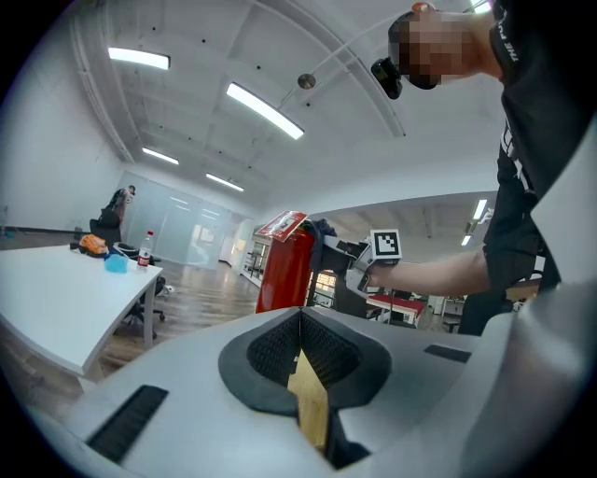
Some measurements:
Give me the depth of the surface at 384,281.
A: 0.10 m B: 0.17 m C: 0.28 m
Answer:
C
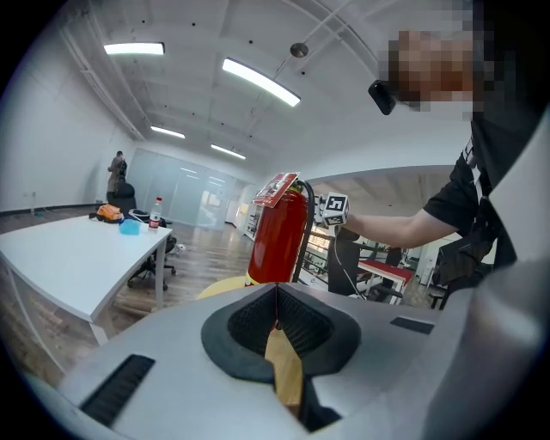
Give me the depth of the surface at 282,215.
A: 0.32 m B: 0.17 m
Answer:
A
